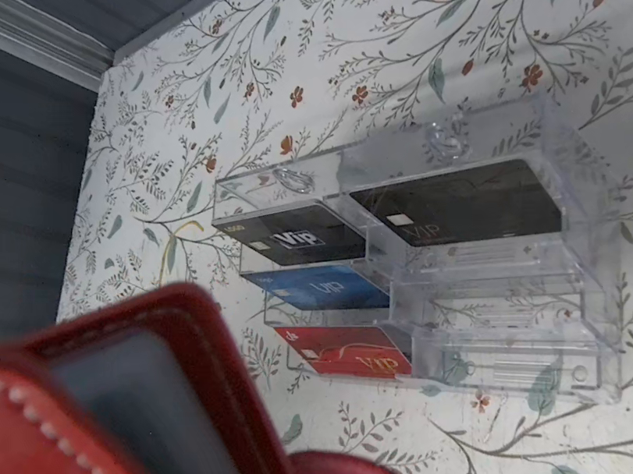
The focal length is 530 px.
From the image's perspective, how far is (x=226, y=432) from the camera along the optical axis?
92 millimetres

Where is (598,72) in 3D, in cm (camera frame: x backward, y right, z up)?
(-26.3, 15.2, 8.4)

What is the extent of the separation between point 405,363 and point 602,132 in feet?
0.52

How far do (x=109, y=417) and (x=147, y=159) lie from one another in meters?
0.57

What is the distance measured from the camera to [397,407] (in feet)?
1.02

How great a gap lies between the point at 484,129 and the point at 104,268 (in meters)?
0.53

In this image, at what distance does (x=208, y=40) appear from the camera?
0.58 meters

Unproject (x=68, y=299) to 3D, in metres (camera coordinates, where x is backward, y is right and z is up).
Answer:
(-0.681, -0.278, -0.071)

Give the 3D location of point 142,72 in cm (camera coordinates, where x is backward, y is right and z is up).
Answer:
(-68.1, -19.4, 17.9)

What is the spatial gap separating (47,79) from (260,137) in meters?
0.43

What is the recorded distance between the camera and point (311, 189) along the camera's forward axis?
25.6 cm

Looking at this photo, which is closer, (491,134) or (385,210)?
(491,134)

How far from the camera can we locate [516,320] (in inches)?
10.44

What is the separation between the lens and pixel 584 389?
0.23 meters

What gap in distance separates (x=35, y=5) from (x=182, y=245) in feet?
1.33

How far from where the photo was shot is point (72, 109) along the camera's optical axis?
2.602ft

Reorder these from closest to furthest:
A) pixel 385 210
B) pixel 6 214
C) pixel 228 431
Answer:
1. pixel 228 431
2. pixel 385 210
3. pixel 6 214

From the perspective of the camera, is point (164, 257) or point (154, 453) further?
point (164, 257)

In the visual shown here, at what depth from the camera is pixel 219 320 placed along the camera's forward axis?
0.293 ft

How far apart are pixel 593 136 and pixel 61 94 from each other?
72.0 cm

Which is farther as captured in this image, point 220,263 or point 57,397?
point 220,263

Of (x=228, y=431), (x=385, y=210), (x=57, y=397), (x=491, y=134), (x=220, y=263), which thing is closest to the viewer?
(x=57, y=397)

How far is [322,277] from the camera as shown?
28.8 centimetres
